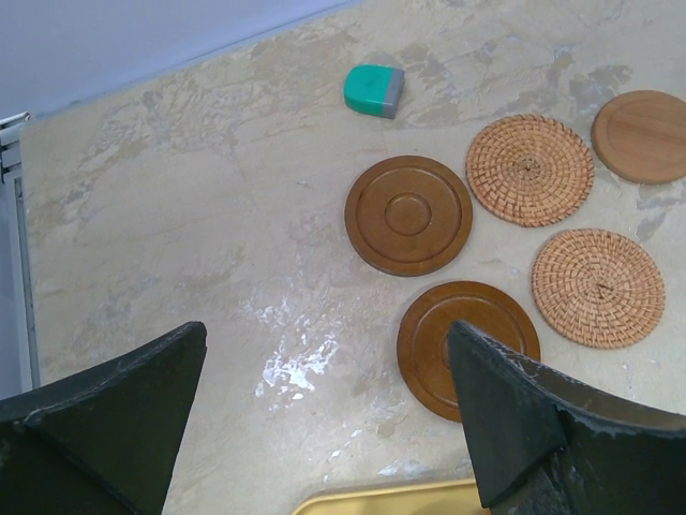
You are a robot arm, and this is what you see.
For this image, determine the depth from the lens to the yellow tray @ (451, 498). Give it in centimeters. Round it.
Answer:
About 30 centimeters
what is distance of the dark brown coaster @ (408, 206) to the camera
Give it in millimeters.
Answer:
About 366 millimeters
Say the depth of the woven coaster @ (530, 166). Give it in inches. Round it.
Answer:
About 14 inches
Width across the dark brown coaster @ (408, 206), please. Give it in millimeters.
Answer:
About 109 millimeters
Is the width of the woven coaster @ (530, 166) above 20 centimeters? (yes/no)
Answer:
No
